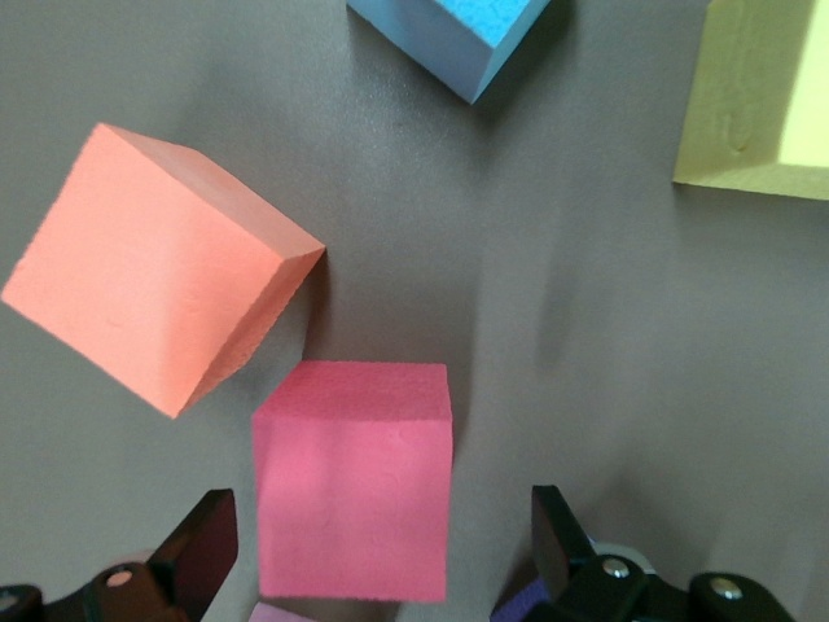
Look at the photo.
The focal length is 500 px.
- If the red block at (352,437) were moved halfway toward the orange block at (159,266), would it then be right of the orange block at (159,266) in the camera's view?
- Yes.
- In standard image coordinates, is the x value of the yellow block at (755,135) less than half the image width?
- No.
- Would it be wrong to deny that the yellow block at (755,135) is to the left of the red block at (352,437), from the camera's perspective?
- No.
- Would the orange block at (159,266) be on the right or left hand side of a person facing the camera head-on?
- Right.
